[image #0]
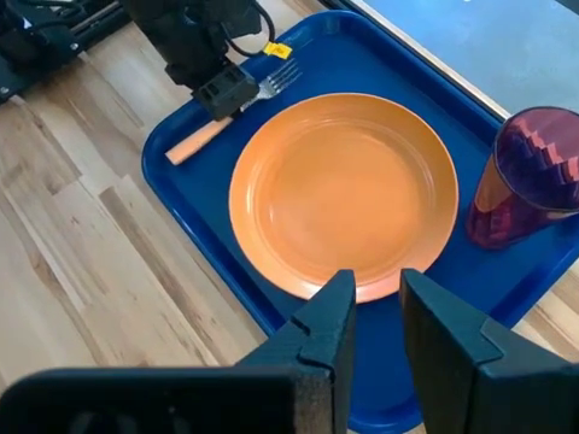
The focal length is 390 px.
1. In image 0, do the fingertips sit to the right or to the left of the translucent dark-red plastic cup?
Left.
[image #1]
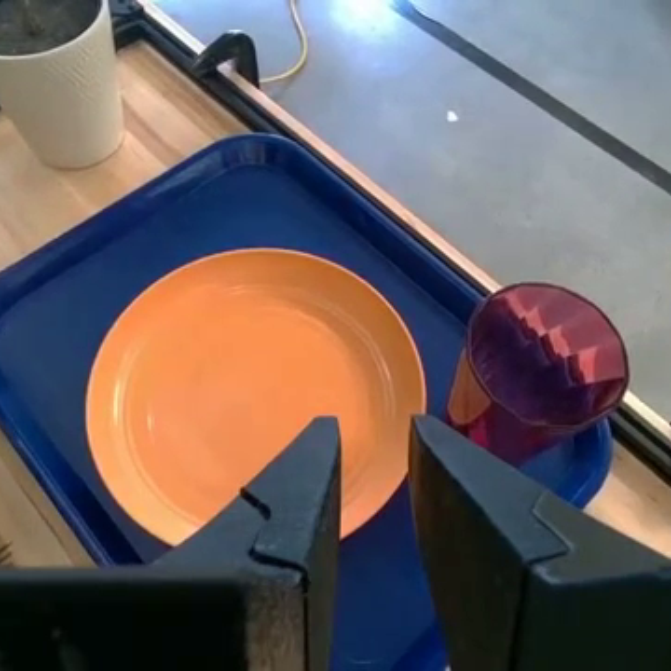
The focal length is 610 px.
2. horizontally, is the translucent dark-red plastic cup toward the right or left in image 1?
Right.
